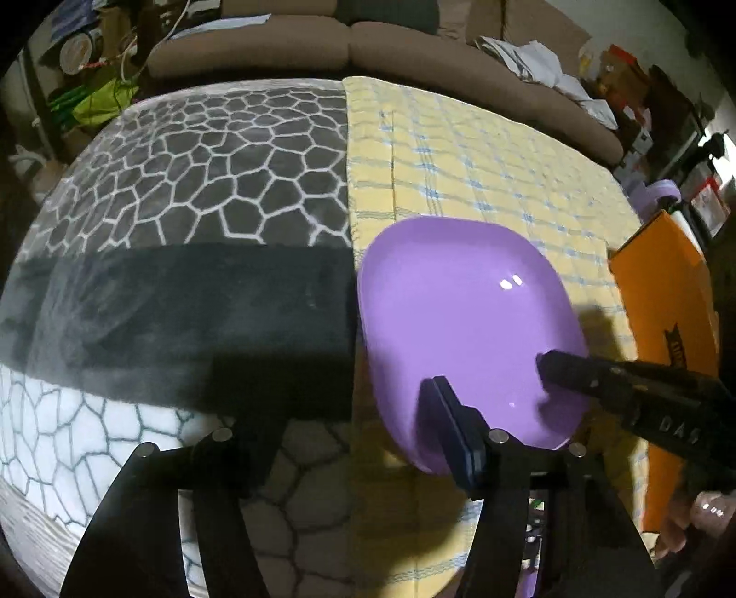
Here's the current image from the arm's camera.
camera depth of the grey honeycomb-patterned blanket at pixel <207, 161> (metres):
0.170
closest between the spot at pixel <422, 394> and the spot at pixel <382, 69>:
spot at pixel <422, 394>
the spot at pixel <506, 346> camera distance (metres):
0.135
